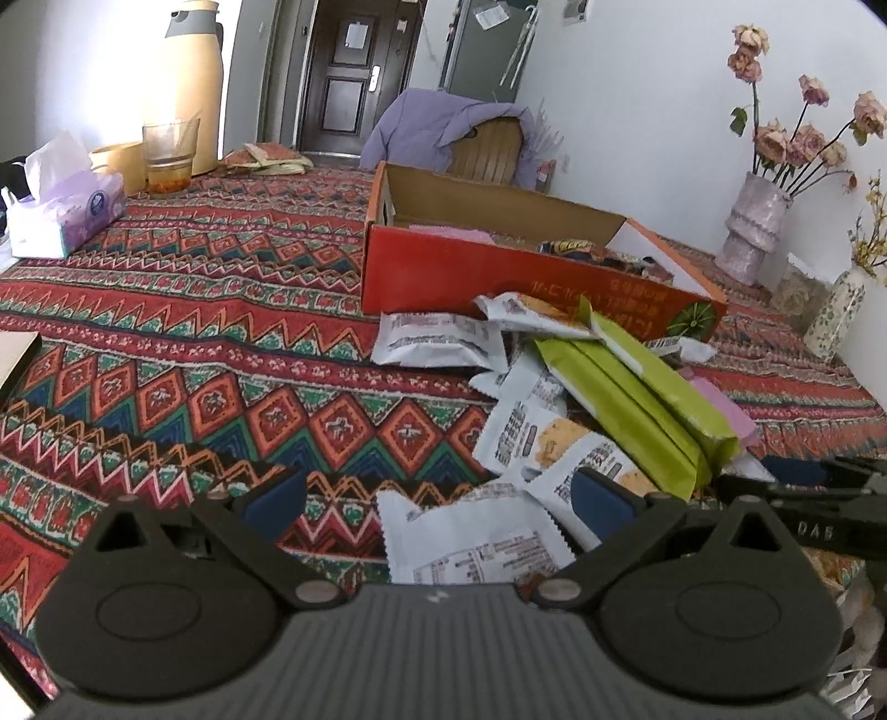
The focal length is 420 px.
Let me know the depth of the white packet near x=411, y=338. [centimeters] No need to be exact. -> Depth: 26 centimeters.
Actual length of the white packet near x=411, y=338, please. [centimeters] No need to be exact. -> About 8 centimeters, I think.
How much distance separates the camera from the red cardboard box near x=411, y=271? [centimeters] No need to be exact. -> The camera is 27 centimeters from the red cardboard box near x=411, y=271.
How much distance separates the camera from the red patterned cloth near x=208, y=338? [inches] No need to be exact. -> I'd estimate 9 inches.
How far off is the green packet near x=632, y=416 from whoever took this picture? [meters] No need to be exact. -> About 0.22 meters from the camera.
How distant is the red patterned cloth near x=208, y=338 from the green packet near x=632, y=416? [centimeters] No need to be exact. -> 27 centimeters
